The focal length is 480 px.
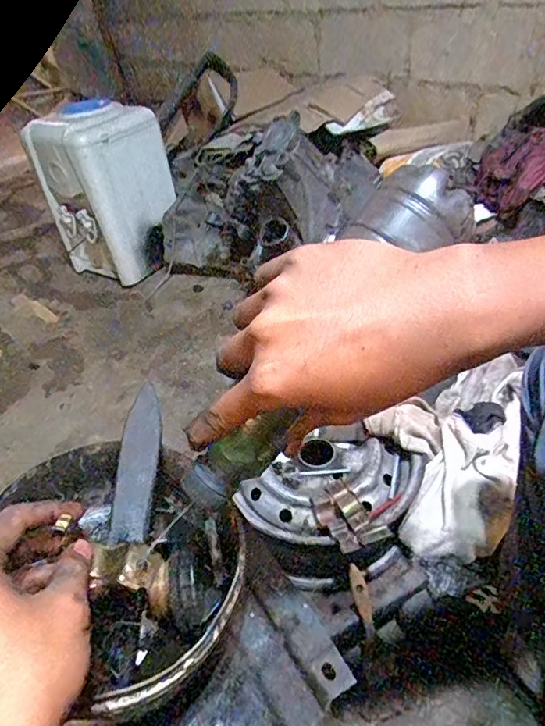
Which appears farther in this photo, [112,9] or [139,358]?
[112,9]

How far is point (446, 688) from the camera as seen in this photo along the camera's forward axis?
662mm

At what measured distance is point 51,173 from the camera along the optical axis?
1.40m

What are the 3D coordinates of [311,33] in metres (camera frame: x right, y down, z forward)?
(0.135, -1.124, 1.646)

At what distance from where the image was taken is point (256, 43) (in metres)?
1.82

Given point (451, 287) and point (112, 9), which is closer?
point (451, 287)

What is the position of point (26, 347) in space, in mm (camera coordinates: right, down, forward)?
(-712, -44, 1399)

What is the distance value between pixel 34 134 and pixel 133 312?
547 millimetres

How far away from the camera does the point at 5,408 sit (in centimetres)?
122.2

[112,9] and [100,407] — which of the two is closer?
[100,407]

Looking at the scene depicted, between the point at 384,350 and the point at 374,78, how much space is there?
61.32 inches

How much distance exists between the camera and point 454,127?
4.697 ft

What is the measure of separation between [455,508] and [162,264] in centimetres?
116.7

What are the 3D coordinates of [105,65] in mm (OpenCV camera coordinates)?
(-824, -1472, 2382)

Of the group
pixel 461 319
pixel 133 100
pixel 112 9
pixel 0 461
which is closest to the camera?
pixel 461 319

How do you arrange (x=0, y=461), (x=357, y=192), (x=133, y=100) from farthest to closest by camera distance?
(x=133, y=100), (x=357, y=192), (x=0, y=461)

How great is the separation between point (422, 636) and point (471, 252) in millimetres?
664

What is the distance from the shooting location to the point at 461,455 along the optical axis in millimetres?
824

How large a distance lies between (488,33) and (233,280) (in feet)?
3.25

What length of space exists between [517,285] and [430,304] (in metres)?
0.04

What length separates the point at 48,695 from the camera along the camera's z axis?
207mm

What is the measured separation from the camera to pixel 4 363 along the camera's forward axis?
4.429 ft

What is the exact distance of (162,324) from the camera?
4.631 feet
